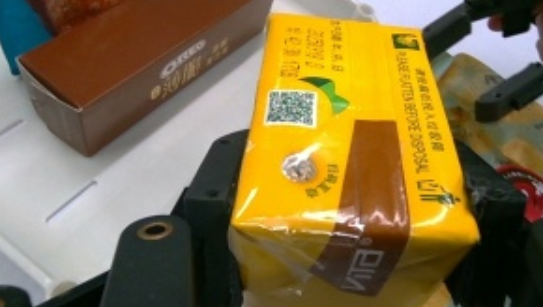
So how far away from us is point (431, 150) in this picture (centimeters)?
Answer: 8.2 centimeters
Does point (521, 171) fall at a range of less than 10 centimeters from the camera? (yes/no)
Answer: no
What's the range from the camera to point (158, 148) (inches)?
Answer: 10.9 inches
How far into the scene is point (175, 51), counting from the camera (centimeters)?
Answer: 25.7 centimeters
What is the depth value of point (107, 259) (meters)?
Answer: 0.234 meters
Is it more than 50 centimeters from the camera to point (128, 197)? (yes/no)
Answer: no
